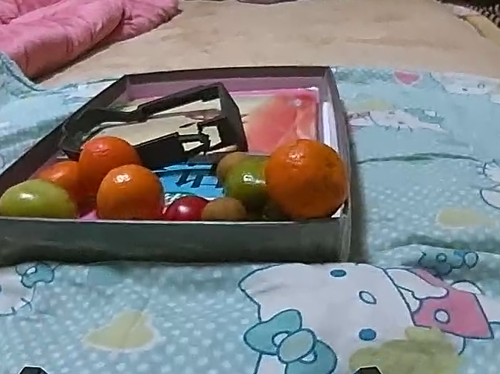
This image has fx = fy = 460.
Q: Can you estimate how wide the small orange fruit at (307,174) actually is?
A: 3.7 cm
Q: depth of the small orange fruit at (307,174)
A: 19.9 cm
